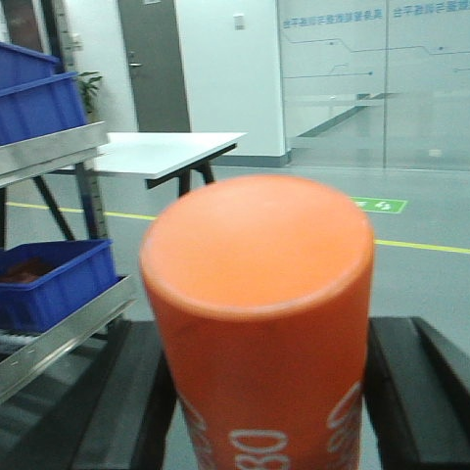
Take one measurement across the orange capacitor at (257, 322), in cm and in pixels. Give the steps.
True size ≈ 3.6 cm
Opposite edges: (157, 322), (367, 322)
Apparent size = 367 - 157 = 210 px
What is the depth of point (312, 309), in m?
0.074
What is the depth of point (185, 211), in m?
0.093
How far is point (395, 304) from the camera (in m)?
2.347
